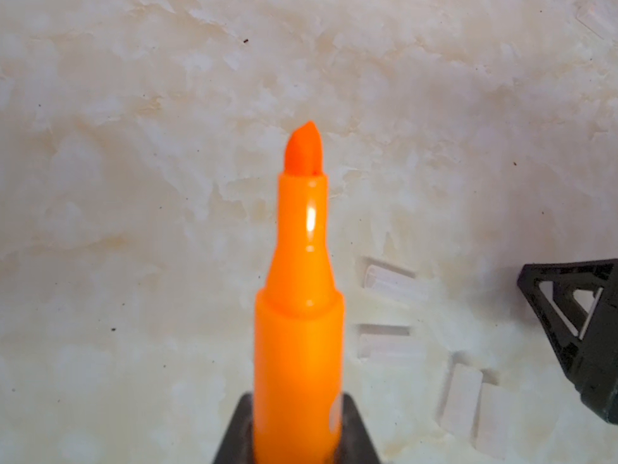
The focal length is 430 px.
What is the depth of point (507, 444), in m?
0.256
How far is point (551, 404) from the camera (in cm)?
27.4
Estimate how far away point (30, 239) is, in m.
0.202
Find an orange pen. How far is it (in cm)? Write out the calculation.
Pixel: (298, 306)
Endpoints: (255, 338), (342, 339)
Apparent size = √((342 - 255)² + (339 - 338)²) = 87 px
Physical size ≈ 1.4 cm
Depth = focal length · physical size / apparent size = 430 · 1.4 / 87 = 6.9 cm
